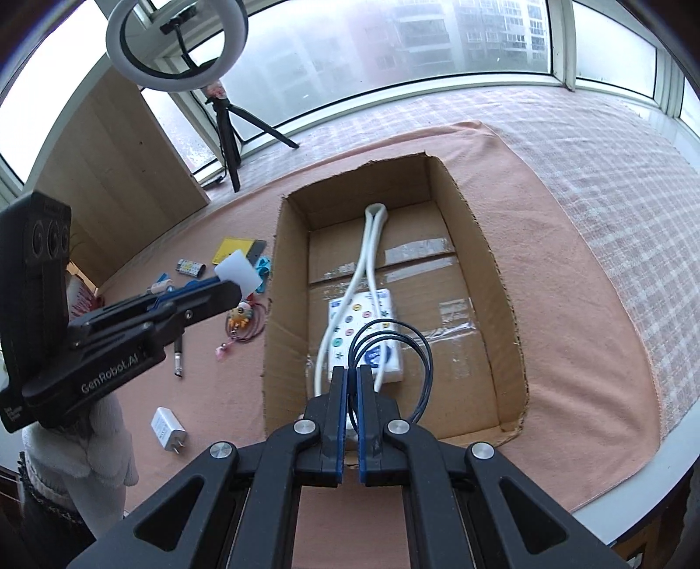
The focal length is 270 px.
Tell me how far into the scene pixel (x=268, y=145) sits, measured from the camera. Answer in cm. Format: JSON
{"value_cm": 49.9}
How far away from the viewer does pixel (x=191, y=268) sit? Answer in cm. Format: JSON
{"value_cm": 36.3}
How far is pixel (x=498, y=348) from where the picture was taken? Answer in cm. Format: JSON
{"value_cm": 16.8}
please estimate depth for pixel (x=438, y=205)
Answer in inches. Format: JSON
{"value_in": 10.4}
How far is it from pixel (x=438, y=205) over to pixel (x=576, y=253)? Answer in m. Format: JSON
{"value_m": 0.159}
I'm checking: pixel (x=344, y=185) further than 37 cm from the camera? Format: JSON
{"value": false}
